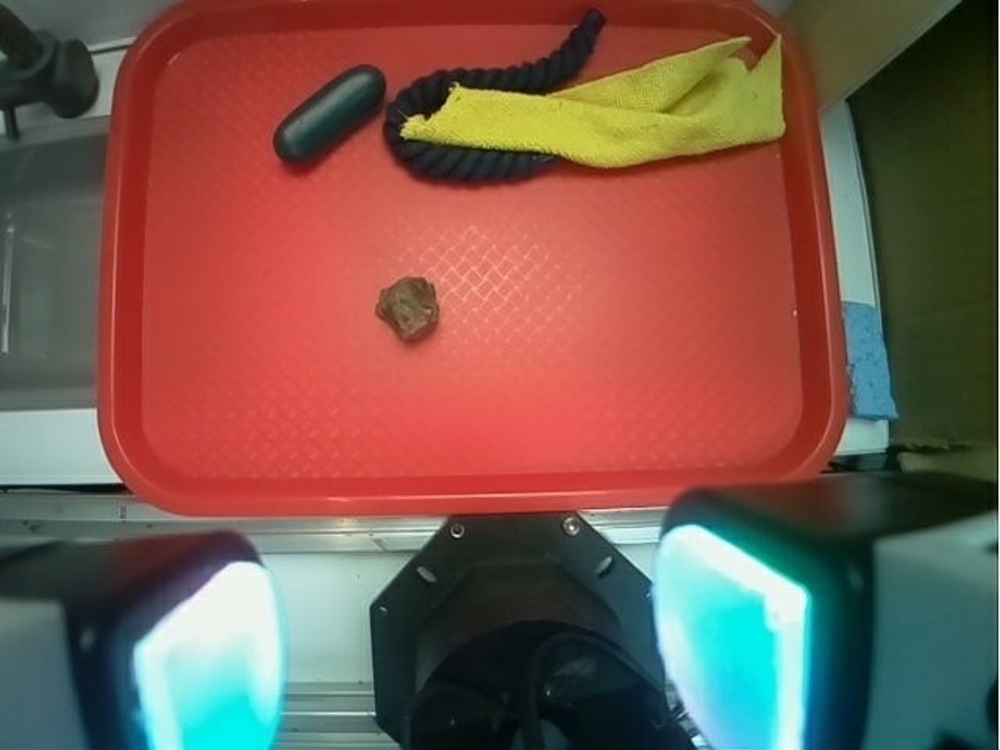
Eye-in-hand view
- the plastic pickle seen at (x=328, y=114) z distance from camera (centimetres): 28
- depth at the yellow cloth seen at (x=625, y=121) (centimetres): 28
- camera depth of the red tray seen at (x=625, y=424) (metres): 0.29
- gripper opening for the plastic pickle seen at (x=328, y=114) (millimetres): 27
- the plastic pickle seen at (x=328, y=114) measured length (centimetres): 7
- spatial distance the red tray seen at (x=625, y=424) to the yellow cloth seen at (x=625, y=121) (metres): 0.17
